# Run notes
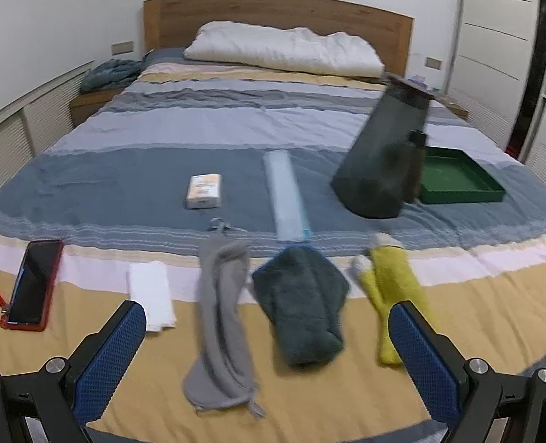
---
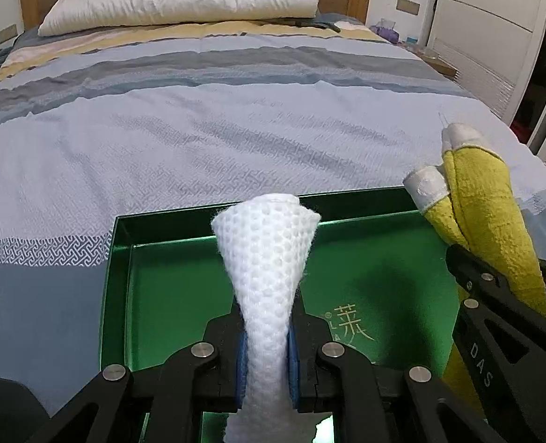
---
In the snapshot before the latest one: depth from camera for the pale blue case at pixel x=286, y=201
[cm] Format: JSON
{"estimate_cm": 47.9}
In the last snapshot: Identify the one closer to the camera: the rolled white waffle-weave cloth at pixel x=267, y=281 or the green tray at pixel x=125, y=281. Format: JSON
{"estimate": "rolled white waffle-weave cloth"}
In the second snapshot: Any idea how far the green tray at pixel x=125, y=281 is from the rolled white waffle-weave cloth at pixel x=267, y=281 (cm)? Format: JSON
{"estimate_cm": 12.8}
